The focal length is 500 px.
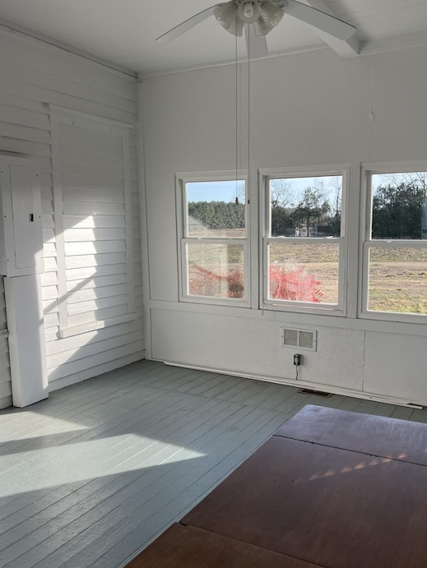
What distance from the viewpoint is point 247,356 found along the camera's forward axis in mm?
4949

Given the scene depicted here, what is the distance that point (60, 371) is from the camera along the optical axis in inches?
181

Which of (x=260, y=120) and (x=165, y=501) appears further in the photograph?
(x=260, y=120)

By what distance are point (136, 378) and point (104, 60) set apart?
3.05m

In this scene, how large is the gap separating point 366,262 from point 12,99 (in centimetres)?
318

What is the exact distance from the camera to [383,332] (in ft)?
13.9

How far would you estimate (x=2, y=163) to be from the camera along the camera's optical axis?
3.86 meters

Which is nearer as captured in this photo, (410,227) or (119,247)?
(410,227)

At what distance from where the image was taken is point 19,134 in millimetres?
4119

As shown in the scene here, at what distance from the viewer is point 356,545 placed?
1.35 metres

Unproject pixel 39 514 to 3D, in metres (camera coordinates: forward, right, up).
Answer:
(2.63, -0.91, -1.21)

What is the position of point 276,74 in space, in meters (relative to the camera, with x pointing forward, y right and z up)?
(4.51, 0.56, 1.87)

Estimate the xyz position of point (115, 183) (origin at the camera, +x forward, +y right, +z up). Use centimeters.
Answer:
(507, -98, 100)

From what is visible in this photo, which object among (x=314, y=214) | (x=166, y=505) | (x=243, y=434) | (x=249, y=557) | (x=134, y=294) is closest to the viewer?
(x=249, y=557)

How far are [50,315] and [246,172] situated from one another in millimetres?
2215

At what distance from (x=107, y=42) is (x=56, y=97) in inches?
25.2

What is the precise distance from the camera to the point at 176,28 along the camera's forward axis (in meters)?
2.70

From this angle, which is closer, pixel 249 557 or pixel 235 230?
pixel 249 557

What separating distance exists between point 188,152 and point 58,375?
248 centimetres

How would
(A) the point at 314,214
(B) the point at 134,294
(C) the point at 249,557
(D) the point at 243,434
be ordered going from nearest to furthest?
(C) the point at 249,557 → (D) the point at 243,434 → (A) the point at 314,214 → (B) the point at 134,294

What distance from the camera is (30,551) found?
2347 mm

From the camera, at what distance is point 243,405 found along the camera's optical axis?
4.18m

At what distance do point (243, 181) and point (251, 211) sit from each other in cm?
31
